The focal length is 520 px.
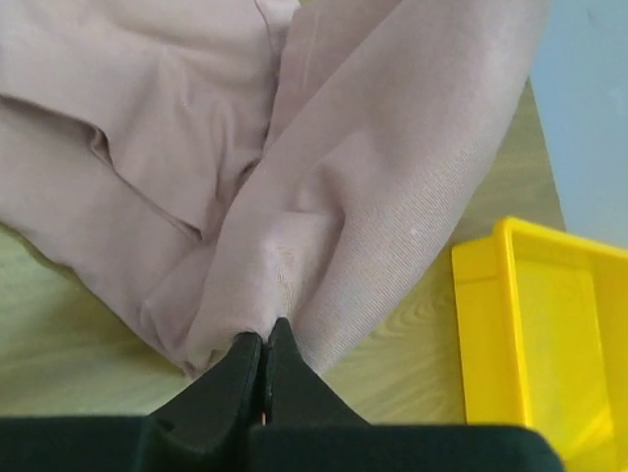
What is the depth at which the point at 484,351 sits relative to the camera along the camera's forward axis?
434 mm

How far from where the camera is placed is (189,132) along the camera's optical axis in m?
0.290

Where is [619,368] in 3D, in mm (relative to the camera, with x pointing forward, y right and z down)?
(666, 392, 171)

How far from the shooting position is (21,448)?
31mm

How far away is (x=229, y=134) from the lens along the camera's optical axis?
0.303 metres

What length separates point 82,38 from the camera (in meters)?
0.258

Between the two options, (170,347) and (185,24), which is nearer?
(170,347)

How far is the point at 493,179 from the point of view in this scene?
0.563 m

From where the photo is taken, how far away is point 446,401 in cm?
43.1

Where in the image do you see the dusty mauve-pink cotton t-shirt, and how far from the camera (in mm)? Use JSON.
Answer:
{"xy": [365, 179], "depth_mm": 165}

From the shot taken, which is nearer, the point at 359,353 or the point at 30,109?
the point at 30,109

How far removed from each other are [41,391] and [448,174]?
0.196 m

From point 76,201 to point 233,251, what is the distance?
138 mm

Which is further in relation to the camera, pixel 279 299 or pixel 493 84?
pixel 493 84

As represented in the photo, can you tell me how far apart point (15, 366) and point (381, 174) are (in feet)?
0.586

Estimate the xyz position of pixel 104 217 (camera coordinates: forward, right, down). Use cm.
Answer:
(25.9, -10.7, -0.9)

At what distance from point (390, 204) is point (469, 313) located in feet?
1.041

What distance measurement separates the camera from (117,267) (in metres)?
0.256
